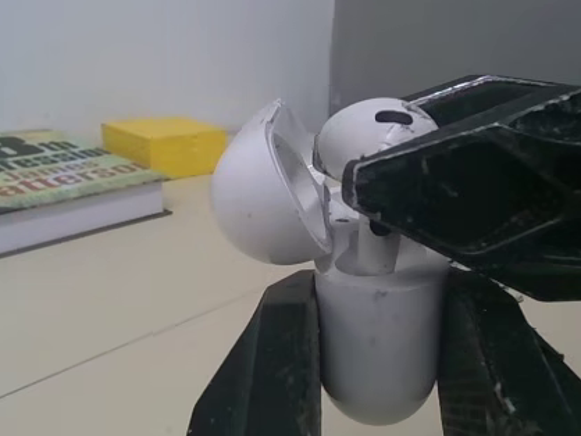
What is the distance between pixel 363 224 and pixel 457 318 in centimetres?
1.9

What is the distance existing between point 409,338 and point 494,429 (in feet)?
0.066

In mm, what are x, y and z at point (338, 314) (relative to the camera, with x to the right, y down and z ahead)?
(7, 14, 78)

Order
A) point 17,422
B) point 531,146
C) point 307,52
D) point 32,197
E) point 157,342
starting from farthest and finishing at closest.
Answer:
point 307,52 → point 32,197 → point 157,342 → point 17,422 → point 531,146

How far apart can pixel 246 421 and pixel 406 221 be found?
0.031 m

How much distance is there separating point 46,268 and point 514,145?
384mm

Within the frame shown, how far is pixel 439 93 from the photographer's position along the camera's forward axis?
0.306 ft

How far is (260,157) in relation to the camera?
0.237 ft

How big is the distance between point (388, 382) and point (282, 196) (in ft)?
0.105

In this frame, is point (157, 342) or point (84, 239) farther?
point (84, 239)

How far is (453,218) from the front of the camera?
0.218ft

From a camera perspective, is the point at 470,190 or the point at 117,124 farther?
the point at 117,124

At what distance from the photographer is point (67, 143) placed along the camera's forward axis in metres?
0.585

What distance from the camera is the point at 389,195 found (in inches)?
2.65

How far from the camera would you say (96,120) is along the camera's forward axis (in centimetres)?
67.5

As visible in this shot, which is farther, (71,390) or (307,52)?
(307,52)

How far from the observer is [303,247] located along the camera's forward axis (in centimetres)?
7.5

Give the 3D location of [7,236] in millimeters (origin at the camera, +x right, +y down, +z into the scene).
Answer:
(-200, 14, 402)

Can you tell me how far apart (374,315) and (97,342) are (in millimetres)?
264

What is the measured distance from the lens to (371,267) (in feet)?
0.250

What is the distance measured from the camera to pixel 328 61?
0.908 metres

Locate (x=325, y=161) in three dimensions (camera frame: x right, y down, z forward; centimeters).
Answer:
(0.5, -0.8, 7.8)

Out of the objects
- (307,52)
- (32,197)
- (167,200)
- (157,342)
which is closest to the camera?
(157,342)
